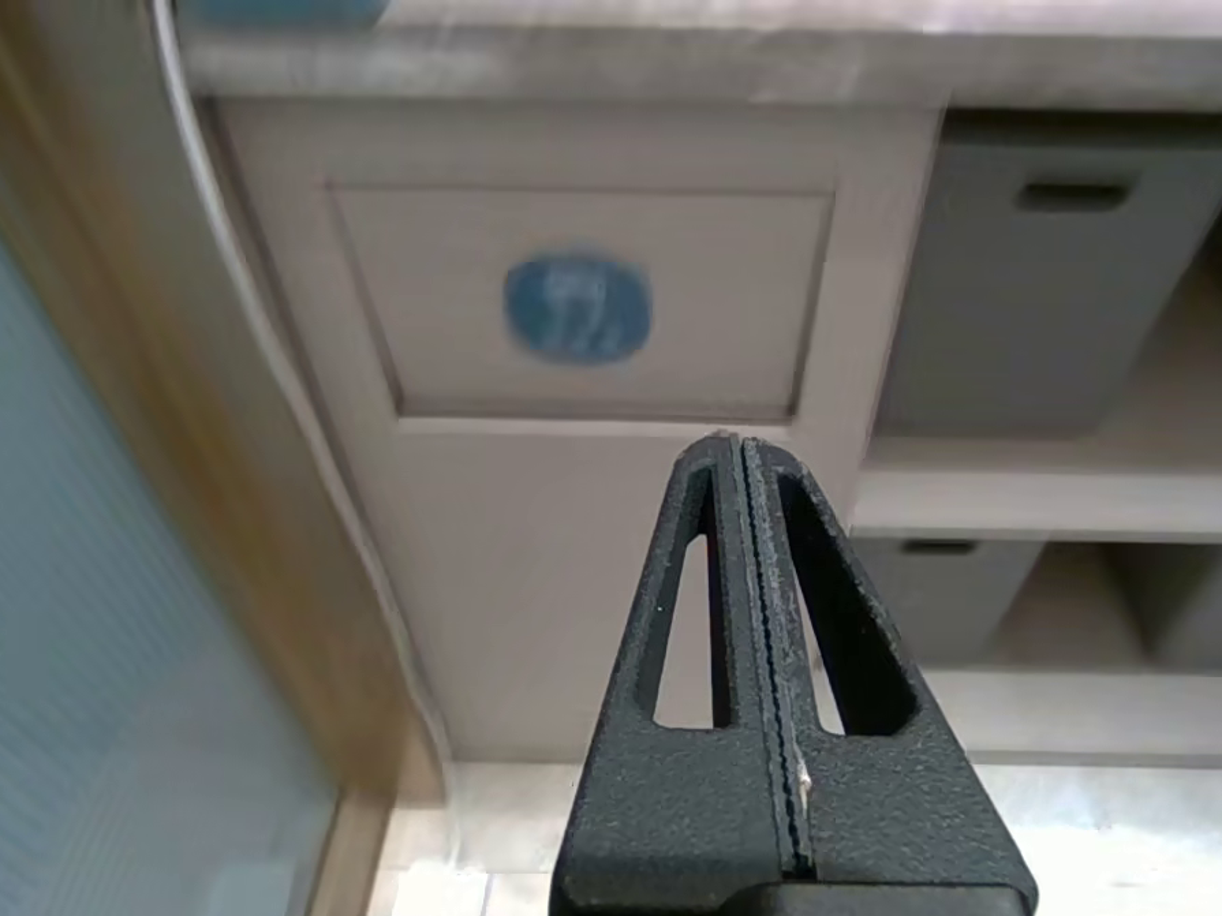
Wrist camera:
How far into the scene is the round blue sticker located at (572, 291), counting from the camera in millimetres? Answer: It's about 596 mm away.
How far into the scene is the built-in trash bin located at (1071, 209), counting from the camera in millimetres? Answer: It's about 637 mm away.
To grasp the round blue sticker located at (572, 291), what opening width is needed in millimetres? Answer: It measures about 99 mm.
